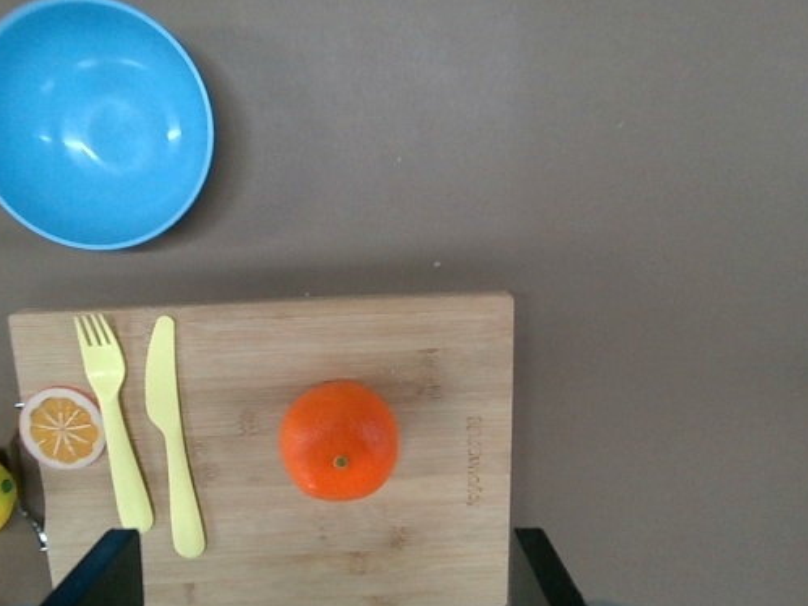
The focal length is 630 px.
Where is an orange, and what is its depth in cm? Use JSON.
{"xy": [339, 431], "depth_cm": 37.1}
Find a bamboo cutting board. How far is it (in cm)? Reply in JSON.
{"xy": [421, 545], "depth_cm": 45.0}
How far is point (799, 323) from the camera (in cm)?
43.9
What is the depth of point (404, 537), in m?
0.448
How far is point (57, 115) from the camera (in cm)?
37.3
